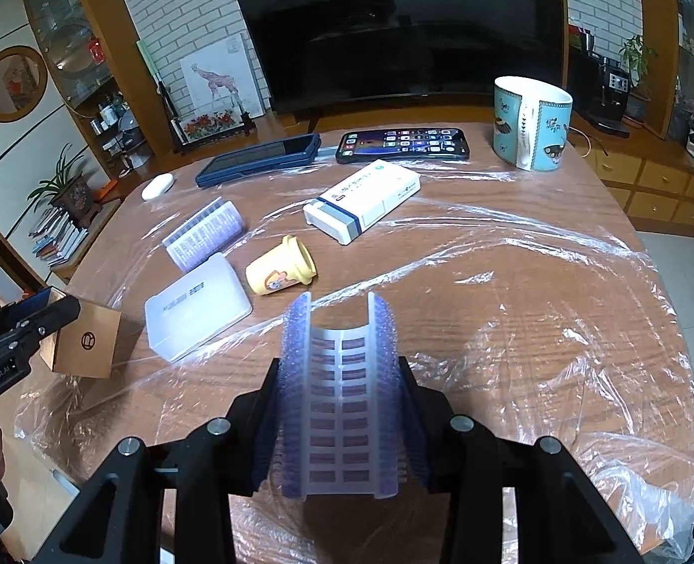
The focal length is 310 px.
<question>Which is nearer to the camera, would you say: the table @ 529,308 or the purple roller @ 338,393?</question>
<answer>the purple roller</answer>
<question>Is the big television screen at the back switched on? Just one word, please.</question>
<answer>No</answer>
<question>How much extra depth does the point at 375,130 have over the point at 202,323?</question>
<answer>approximately 5.6 inches</answer>
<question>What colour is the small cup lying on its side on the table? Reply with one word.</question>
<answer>Yellow</answer>
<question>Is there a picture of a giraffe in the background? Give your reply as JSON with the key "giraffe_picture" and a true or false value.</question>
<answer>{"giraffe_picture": true}</answer>
